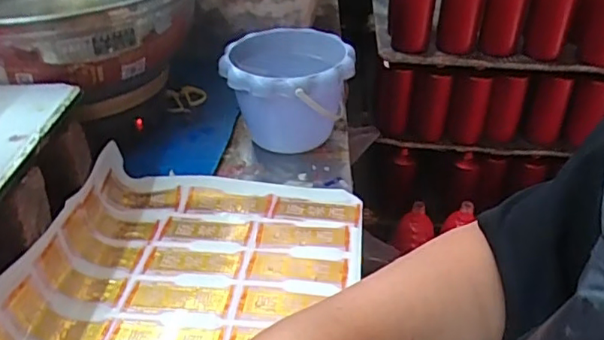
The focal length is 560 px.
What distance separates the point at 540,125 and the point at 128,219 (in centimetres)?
109.0

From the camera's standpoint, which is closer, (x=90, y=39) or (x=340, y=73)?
(x=90, y=39)

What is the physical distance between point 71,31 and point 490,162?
1.13m

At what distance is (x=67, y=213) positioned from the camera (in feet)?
1.66

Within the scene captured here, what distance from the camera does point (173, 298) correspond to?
491 millimetres

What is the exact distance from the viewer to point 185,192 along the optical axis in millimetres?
615

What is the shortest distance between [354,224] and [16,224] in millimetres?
310

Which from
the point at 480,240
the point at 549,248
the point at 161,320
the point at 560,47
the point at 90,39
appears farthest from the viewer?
the point at 560,47

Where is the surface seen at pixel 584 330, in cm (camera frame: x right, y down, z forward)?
(10.4, 5.9, 20.8)

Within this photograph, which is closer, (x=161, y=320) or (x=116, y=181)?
(x=161, y=320)

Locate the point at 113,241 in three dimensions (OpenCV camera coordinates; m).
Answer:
(-0.186, 0.070, 0.553)

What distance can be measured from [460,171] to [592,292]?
4.085ft

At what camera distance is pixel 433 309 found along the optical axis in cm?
30.3

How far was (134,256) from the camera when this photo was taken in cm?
53.7

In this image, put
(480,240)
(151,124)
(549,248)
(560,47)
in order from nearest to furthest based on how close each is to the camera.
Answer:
(549,248), (480,240), (151,124), (560,47)

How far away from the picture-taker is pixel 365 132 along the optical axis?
1.04 m

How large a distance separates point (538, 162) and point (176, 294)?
1.16m

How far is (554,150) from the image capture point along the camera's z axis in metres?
1.40

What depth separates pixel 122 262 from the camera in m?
0.53

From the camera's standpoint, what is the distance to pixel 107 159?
59.3 centimetres

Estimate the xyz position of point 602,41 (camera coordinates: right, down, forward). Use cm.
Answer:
(64.9, -27.7, 121.7)

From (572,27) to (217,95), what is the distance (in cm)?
84.4

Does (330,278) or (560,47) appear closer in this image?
(330,278)
